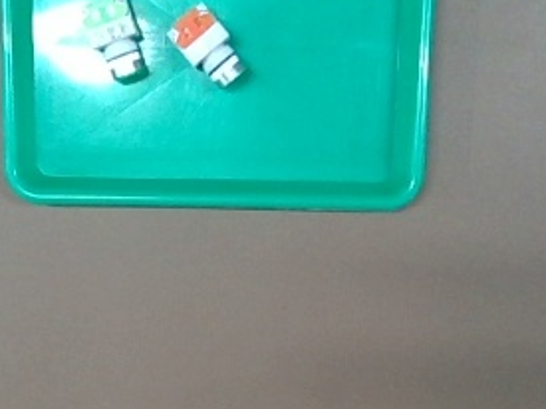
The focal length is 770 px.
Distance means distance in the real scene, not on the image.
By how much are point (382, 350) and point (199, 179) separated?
0.708ft

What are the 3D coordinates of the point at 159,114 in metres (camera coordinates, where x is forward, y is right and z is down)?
(0.635, -0.093, -0.073)

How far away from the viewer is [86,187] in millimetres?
625

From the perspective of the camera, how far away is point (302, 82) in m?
0.64

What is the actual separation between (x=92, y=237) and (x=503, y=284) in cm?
35.2

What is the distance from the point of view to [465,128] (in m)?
0.65

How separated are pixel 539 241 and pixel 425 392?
0.16m

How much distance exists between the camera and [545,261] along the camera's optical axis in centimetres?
66.6

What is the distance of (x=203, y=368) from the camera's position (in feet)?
2.16

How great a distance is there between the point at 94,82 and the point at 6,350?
0.24 meters

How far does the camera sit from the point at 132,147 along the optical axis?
63.6 centimetres

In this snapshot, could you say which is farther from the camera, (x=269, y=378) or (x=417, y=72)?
(x=269, y=378)

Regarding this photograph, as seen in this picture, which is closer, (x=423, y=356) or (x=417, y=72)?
(x=417, y=72)

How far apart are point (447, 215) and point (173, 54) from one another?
0.26m

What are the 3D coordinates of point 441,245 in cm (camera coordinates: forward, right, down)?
(66.0, 14.2, 3.5)

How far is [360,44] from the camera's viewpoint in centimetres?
63.7

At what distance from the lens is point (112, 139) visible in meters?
0.64

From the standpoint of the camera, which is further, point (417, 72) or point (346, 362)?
point (346, 362)

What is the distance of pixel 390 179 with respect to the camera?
0.64 m

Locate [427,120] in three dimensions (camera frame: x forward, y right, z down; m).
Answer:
(0.648, 0.126, -0.068)

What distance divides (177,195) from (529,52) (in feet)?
1.01
